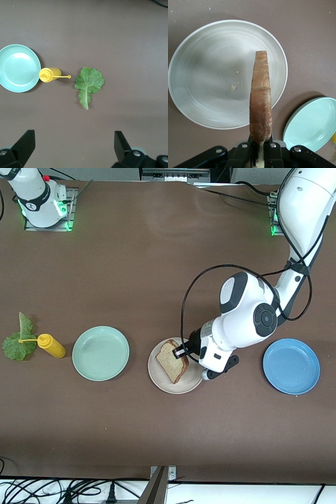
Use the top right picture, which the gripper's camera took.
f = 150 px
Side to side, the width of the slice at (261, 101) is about 1.7 cm.
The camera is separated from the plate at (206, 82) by 24.2 cm.
